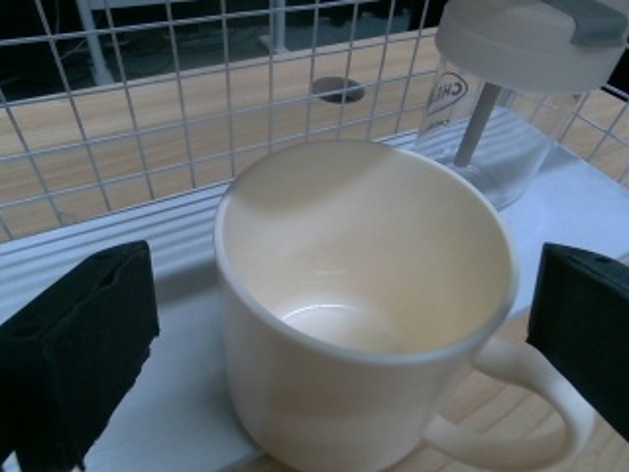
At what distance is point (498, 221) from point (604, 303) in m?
0.053

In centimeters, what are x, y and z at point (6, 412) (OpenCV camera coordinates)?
(-4.4, 2.5, 5.9)

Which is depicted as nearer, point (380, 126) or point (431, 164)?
point (431, 164)

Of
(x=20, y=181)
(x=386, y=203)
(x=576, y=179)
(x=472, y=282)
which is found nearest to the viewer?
(x=472, y=282)

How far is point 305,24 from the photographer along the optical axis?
6.767 ft

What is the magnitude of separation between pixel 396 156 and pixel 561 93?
0.102 m

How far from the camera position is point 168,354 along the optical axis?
183 mm

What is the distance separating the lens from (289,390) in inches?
4.26

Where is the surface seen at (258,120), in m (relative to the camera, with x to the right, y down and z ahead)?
(-0.044, -0.089, 0.331)

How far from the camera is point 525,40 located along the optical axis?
0.179 meters

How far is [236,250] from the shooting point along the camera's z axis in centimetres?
13.6

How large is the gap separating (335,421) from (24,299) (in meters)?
0.164

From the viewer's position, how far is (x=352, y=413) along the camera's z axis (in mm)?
107

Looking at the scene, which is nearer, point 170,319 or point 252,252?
point 252,252

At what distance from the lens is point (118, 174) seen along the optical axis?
28.0 centimetres

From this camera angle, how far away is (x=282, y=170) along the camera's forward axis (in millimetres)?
139

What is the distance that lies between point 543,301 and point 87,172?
280mm

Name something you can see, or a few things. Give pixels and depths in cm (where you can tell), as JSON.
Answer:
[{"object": "clear bottle", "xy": [512, 109]}, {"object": "mug", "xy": [364, 303], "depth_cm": 18.7}]
